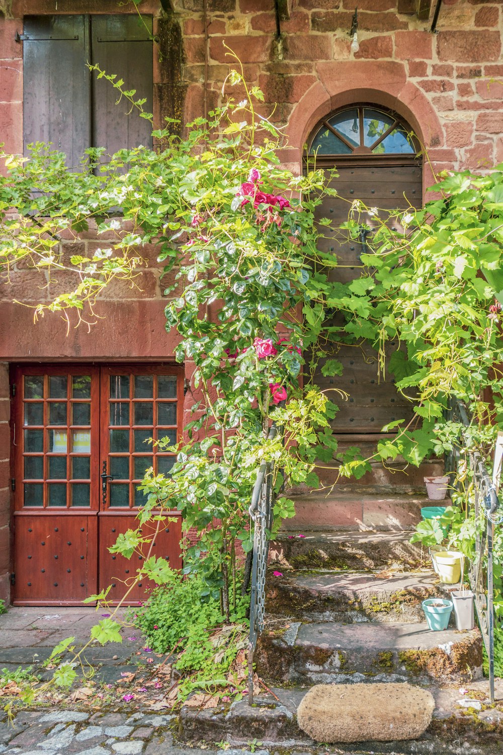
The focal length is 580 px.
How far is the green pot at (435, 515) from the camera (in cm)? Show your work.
Edges: (444, 506), (444, 536)
Actual span ≈ 21.8 cm
Apparent span = 536 - 506 = 30 px
Distance from the camera = focal length × actual span / apparent span = 580 × 21.8 / 30 = 421.5 cm
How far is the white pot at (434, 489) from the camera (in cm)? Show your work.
Edges: (423, 480), (449, 480)
Actual span ≈ 19.6 cm
Apparent span = 449 - 423 = 26 px
Distance from the camera = focal length × actual span / apparent span = 580 × 19.6 / 26 = 437.2 cm
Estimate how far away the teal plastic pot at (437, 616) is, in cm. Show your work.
Edges: (437, 598), (437, 630)
Actual span ≈ 19.1 cm
Apparent span = 630 - 598 = 32 px
Distance from the camera = focal length × actual span / apparent span = 580 × 19.1 / 32 = 346.2 cm
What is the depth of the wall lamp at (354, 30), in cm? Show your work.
Edges: (355, 8), (357, 51)
Actual span ≈ 35.5 cm
Apparent span = √((357 - 355)² + (51 - 8)²) = 43 px
Distance from the camera = focal length × actual span / apparent span = 580 × 35.5 / 43 = 478.8 cm
